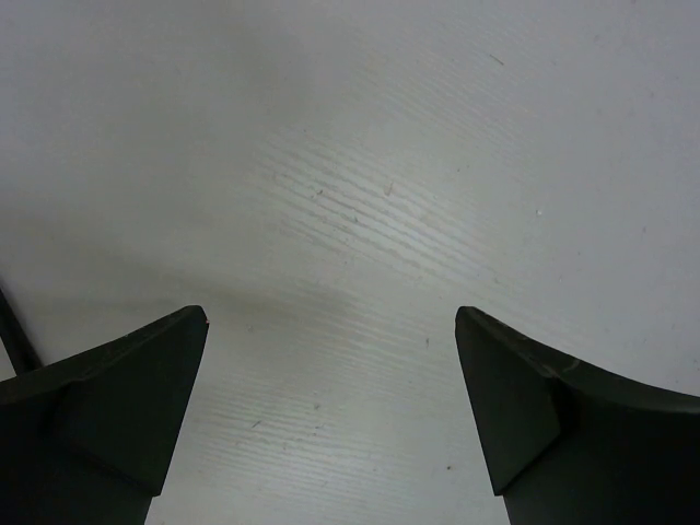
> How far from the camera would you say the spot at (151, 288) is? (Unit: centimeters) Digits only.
18
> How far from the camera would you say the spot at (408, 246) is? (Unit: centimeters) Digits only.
21
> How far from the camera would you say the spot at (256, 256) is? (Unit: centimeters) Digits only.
19
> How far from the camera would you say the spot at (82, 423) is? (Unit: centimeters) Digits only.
8
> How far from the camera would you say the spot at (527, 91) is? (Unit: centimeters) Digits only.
22
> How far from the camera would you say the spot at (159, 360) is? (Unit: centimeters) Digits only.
11
